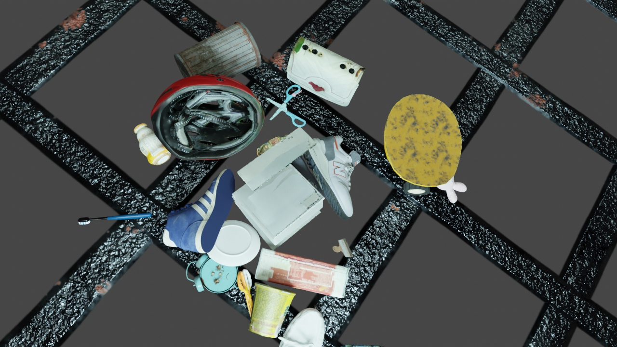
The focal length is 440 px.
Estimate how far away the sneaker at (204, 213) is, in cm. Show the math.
Edges: (227, 169), (188, 251)
Physical size across the line of sight ~ 22.2 cm
Size in the image = sqrt((227 - 188)**2 + (251 - 169)**2) = 91 px
Depth = focal length * physical size / size in the image = 440 * 22.2 / 91 = 107.3 cm
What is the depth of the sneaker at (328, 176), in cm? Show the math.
Edges: (312, 139), (353, 211)
Physical size across the line of sight ~ 21.5 cm
Size in the image = sqrt((353 - 312)**2 + (211 - 139)**2) = 83 px
Depth = focal length * physical size / size in the image = 440 * 21.5 / 83 = 114.0 cm
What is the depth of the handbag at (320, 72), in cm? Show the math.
Edges: (290, 54), (357, 87)
Physical size across the line of sight ~ 20.7 cm
Size in the image = sqrt((357 - 290)**2 + (87 - 54)**2) = 75 px
Depth = focal length * physical size / size in the image = 440 * 20.7 / 75 = 121.4 cm
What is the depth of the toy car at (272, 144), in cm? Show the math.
Edges: (256, 155), (285, 135)
Physical size across the line of sight ~ 9.3 cm
Size in the image = sqrt((285 - 256)**2 + (155 - 135)**2) = 35 px
Depth = focal length * physical size / size in the image = 440 * 9.3 / 35 = 116.9 cm
